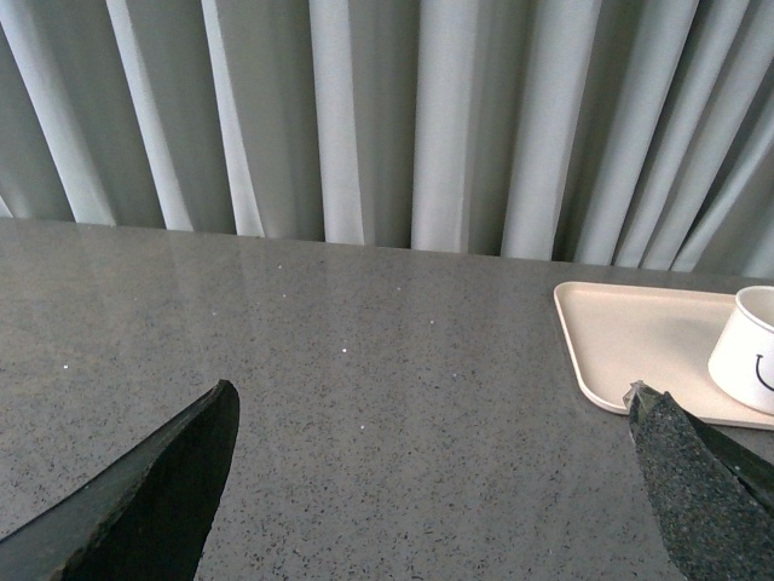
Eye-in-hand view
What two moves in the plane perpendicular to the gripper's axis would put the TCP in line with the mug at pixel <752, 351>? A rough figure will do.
It's 29 centimetres to the right and 17 centimetres down in the gripper's frame.
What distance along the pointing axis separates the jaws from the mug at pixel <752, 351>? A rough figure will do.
About 24 centimetres.
